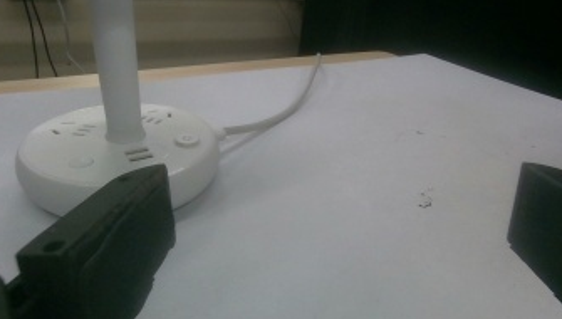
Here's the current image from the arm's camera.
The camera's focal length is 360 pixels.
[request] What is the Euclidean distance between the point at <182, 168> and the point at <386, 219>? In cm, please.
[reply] 13.6
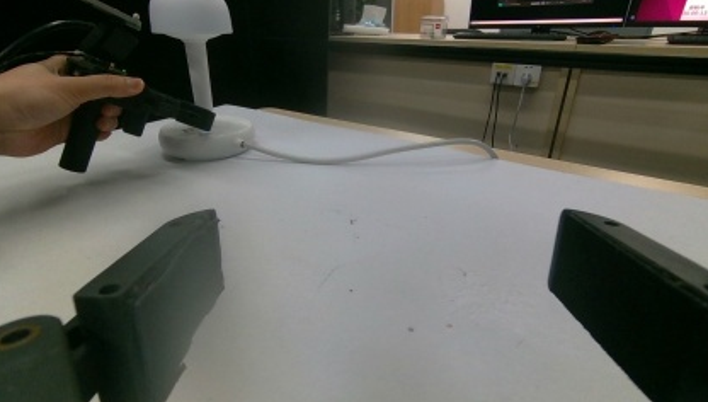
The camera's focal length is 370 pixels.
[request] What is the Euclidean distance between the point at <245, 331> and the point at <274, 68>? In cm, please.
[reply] 132.3
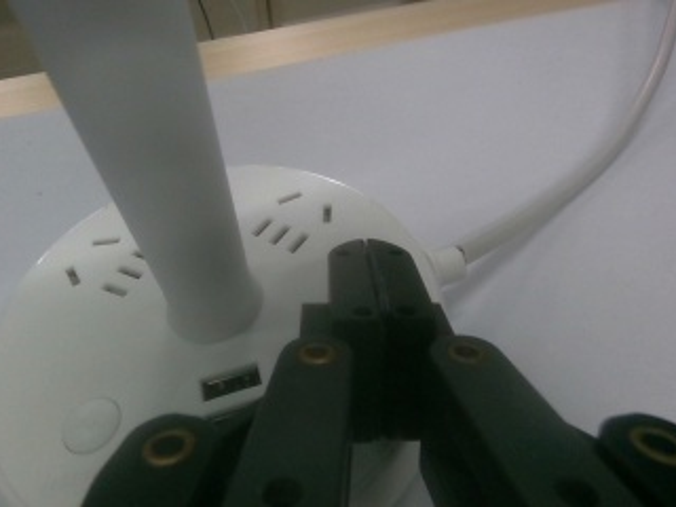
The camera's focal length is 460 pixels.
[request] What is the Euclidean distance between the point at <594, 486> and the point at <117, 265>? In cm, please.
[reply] 11.9
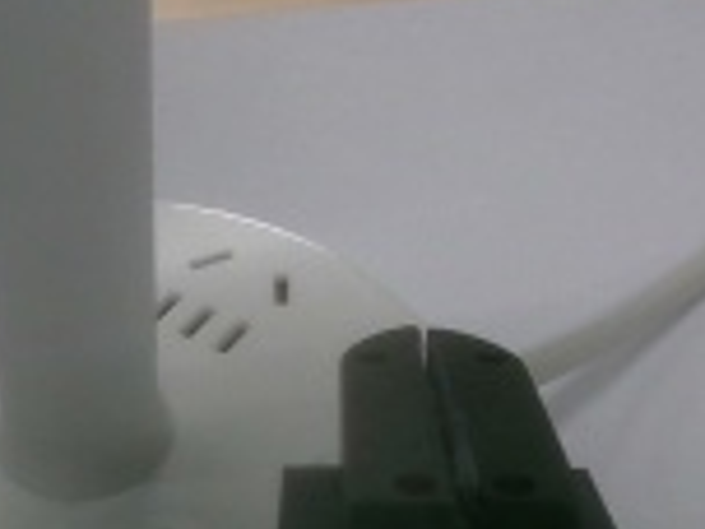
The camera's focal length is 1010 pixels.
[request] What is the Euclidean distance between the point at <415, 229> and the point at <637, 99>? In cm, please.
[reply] 9.8
